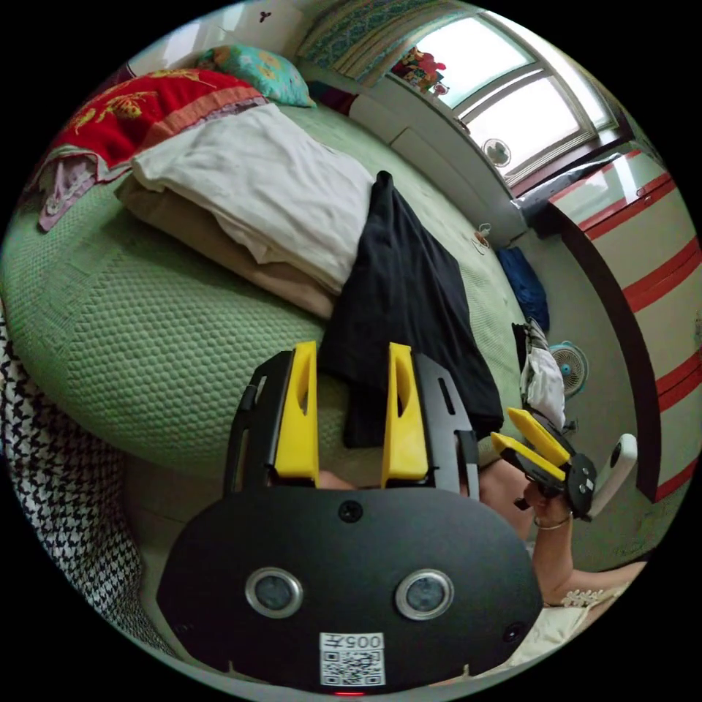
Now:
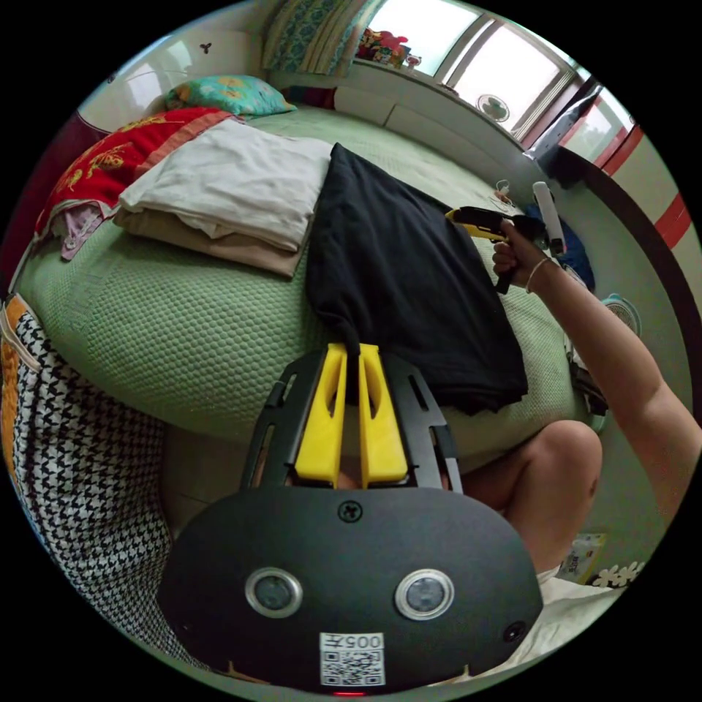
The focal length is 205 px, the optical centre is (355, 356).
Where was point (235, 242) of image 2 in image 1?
[285, 274]
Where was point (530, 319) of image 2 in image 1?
[497, 365]
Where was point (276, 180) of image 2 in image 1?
[333, 208]
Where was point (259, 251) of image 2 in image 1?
[312, 293]
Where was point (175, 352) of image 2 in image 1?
[216, 408]
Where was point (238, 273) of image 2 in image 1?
[285, 313]
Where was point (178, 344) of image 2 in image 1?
[219, 398]
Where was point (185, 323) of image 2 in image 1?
[227, 372]
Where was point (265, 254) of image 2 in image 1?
[318, 298]
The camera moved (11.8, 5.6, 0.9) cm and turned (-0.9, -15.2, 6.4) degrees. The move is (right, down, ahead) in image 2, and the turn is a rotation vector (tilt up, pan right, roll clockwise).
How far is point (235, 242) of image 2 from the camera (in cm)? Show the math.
Match in image 1: (285, 274)
Lens distortion: too large to triangulate
Estimated depth ≈ 20.4 cm
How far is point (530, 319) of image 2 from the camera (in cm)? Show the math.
Match in image 1: (497, 365)
Lens distortion: too large to triangulate
Estimated depth ≈ 38.0 cm
